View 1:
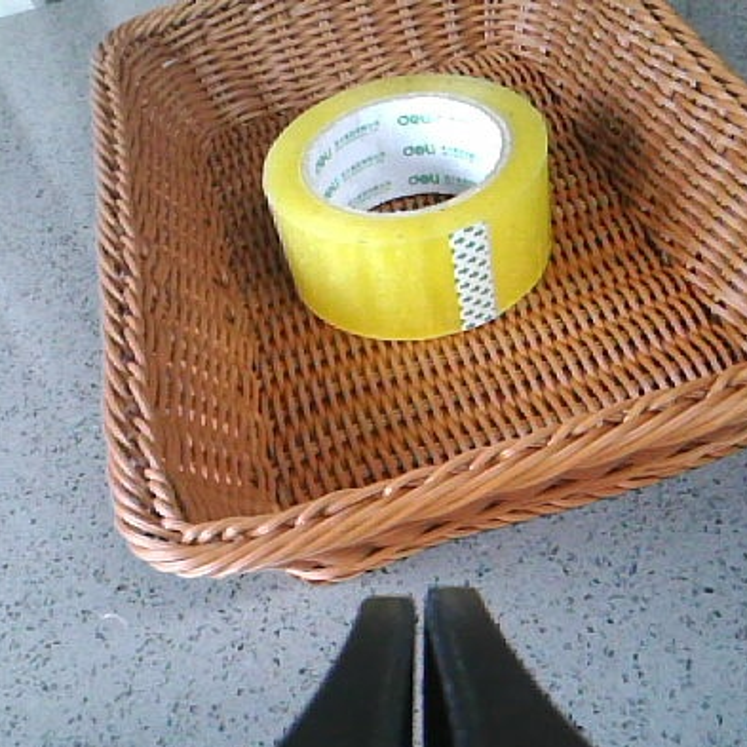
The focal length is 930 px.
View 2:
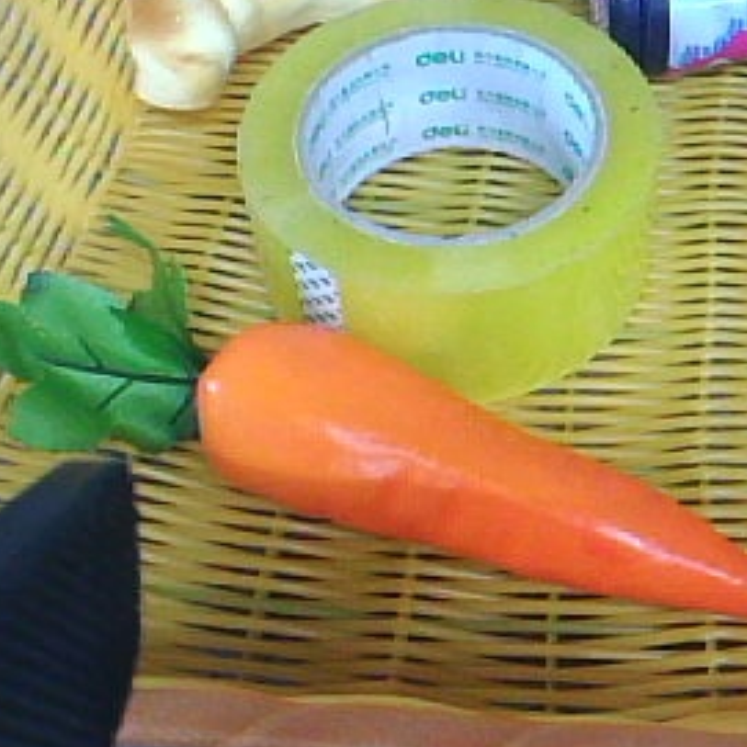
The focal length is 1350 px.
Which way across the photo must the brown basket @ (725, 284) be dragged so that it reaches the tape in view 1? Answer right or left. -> left
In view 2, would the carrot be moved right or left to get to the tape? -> right
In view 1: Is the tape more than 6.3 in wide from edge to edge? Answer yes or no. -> no
